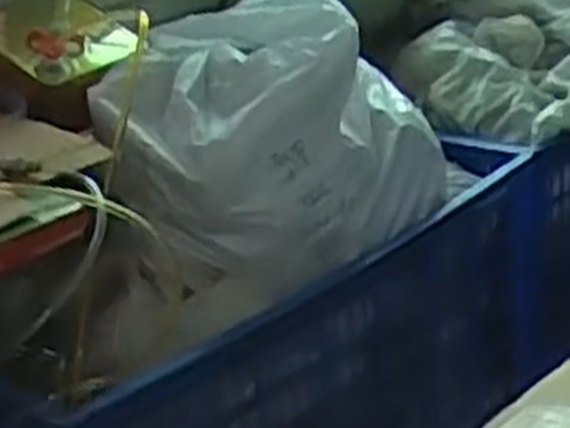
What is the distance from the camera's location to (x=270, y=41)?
5.039ft

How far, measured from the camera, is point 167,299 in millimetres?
1518

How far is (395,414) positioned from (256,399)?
36.6 cm

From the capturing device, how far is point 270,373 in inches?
57.11

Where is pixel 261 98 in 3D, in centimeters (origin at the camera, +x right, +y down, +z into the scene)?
(-3.2, -15.7, 143.2)

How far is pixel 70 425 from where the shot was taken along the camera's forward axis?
49.49 inches

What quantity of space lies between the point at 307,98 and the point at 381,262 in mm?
276

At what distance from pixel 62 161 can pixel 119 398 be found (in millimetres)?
322

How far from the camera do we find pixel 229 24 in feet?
5.22

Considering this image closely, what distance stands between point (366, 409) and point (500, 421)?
1.408 ft

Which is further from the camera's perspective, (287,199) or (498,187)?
(498,187)

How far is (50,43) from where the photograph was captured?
167.7 cm

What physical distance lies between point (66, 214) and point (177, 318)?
28.1 cm

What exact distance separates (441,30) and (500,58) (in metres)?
0.16

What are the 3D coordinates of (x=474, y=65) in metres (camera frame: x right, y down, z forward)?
(0.372, -0.289, 2.057)

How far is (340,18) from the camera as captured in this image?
155.9cm

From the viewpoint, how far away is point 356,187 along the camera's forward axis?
1.54 meters

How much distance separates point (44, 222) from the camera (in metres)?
1.25

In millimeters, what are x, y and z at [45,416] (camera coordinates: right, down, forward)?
(-292, 248, 1257)
